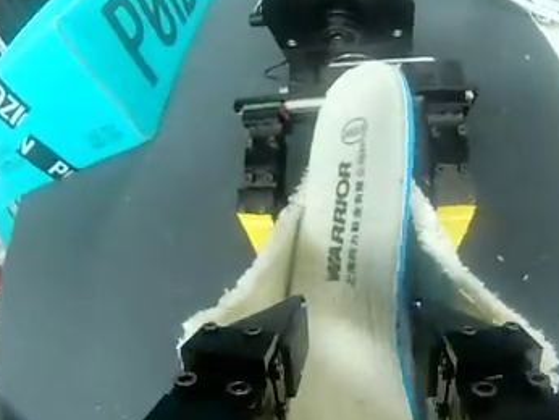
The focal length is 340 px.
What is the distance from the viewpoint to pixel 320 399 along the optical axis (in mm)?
102

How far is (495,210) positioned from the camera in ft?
0.56

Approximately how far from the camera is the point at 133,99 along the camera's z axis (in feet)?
0.95

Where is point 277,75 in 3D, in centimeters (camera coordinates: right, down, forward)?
(-0.6, -12.3, 29.8)

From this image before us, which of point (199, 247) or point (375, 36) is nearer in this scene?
point (375, 36)

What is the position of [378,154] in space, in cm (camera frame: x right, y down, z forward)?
(3.9, -2.2, 12.9)

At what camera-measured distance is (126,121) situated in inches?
11.46

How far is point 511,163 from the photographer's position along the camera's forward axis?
179 millimetres

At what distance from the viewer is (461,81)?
14.6 cm

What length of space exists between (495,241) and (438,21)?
0.22m

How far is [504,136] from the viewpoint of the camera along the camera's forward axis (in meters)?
0.19

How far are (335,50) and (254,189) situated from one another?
3.31 inches

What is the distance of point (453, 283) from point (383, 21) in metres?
0.12

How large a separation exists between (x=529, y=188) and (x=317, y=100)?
14.0 centimetres

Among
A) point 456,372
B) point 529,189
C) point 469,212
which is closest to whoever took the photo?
point 456,372

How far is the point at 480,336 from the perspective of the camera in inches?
2.91

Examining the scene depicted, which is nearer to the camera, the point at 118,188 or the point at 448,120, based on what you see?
the point at 448,120

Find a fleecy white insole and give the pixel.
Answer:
(351,249)
